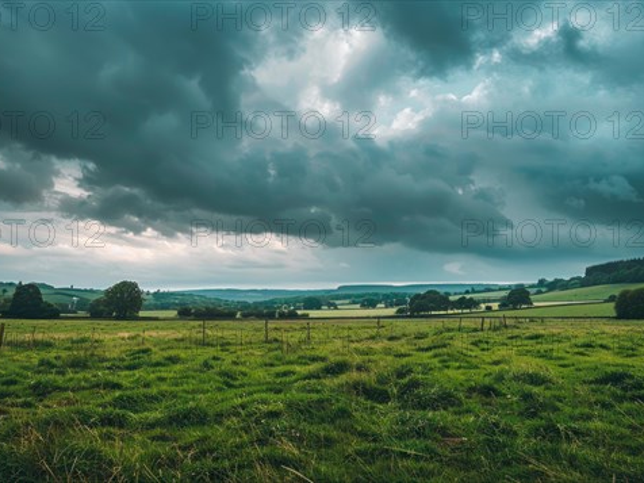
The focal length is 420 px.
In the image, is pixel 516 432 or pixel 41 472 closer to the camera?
pixel 41 472

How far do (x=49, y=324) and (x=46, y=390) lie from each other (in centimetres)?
6019

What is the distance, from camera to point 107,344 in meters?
27.5

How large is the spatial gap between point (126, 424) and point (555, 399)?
11359mm

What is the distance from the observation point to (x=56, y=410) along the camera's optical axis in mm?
10373

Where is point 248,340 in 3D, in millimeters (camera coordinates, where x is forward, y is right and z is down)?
(29037, -5055, 6804)

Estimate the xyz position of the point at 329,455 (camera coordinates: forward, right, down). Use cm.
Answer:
(758, 13, 384)

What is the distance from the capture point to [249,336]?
108 ft

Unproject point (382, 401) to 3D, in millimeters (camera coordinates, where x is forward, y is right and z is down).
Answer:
(11942, 1695, 4518)

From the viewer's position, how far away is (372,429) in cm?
896

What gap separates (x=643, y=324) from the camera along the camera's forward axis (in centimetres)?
5670

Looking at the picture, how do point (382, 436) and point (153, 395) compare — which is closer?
point (382, 436)

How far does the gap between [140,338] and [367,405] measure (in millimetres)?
25289

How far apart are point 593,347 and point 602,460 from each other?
67.0 ft

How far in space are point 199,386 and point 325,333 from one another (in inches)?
1016

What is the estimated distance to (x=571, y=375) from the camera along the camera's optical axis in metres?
15.6

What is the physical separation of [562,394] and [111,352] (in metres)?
20.5

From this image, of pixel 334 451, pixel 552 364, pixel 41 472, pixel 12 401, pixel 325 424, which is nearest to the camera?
pixel 41 472

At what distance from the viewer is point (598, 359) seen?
19.7m

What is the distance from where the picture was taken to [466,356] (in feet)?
66.5

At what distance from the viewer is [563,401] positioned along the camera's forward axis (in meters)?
12.0

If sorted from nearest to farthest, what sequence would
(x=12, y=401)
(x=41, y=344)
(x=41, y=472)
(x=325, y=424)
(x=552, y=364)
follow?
(x=41, y=472)
(x=325, y=424)
(x=12, y=401)
(x=552, y=364)
(x=41, y=344)

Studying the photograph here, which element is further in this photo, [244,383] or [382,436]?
[244,383]
